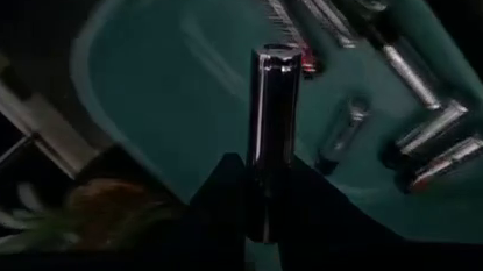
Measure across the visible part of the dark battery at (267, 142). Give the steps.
True span ≈ 1.0 cm
Opposite edges: (247, 142), (294, 144)
Apparent span = √((294 − 247)² + (144 − 142)²) = 47 px
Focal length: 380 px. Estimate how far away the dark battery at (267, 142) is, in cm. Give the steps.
Depth = focal length × true span ÷ apparent span = 380 × 1.0 ÷ 47 = 8.1 cm
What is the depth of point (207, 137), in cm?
16.3
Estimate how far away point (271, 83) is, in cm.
7.6
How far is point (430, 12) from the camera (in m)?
0.129
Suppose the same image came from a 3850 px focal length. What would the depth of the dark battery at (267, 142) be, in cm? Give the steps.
Depth = focal length × true span ÷ apparent span = 3850 × 1.0 ÷ 47 = 81.9 cm
